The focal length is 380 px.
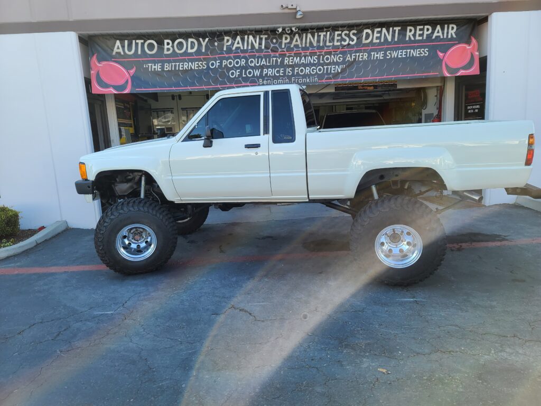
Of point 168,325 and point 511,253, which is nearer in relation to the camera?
point 168,325

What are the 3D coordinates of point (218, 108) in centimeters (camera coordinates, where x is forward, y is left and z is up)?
(487, 66, 120)

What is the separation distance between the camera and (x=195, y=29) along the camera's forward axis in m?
7.56

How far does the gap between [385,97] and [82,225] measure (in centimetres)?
874

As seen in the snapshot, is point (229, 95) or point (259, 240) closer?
point (229, 95)

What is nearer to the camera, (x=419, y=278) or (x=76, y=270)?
(x=419, y=278)

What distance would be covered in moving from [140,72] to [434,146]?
6.07 m

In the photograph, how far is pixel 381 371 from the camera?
2889 mm

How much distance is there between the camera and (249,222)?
7.96 m

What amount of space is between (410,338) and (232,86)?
6.23 m

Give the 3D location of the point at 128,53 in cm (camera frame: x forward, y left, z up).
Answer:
(772, 288, 302)

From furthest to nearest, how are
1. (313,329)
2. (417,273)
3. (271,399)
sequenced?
(417,273) > (313,329) > (271,399)

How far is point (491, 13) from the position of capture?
24.5 ft

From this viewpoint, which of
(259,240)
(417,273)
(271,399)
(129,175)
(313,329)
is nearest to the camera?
(271,399)

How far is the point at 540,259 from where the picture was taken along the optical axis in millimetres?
5117

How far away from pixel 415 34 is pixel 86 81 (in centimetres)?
681

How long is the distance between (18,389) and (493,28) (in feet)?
30.1

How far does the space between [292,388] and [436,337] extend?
4.70 ft

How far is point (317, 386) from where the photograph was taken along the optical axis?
2748 millimetres

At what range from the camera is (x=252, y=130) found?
15.6 feet

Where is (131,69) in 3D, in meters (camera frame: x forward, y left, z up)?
(7.75, 2.83, 2.71)

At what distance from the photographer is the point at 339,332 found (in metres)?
3.49

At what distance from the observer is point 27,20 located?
720 cm
